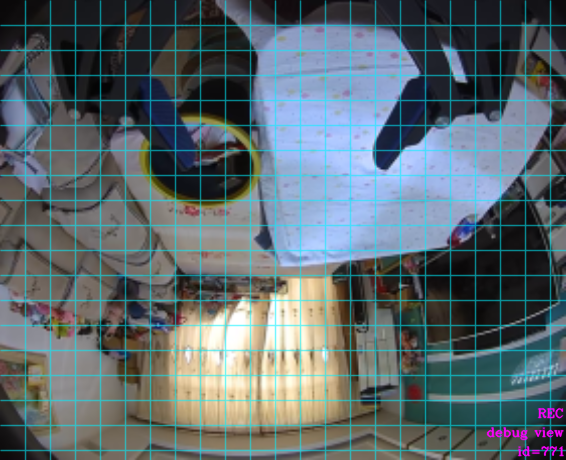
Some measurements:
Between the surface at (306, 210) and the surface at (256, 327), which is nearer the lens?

The surface at (306, 210)

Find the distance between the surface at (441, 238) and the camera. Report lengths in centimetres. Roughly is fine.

56 centimetres

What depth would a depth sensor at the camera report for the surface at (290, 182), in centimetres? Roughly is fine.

35 centimetres

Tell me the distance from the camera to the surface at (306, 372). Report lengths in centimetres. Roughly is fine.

241 centimetres

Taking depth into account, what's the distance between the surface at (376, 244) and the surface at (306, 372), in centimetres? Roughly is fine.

261 centimetres

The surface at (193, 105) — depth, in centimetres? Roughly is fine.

33 centimetres

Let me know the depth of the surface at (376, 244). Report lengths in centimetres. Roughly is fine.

56 centimetres

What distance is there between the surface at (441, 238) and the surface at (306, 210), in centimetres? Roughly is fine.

49 centimetres

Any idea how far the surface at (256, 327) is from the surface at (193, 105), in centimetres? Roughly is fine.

276 centimetres

